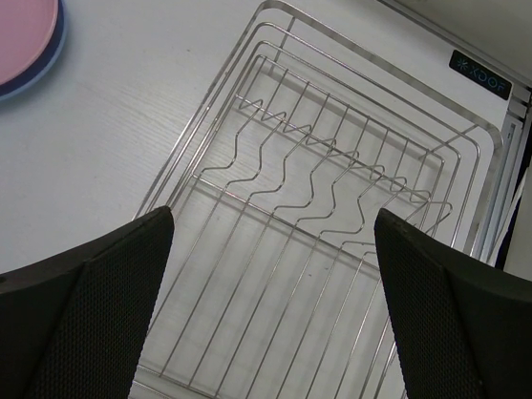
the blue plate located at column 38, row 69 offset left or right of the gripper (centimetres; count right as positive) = -26.0
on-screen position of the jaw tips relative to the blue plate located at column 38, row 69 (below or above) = below
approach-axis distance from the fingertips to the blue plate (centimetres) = 25.1
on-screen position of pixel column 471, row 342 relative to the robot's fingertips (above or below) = below
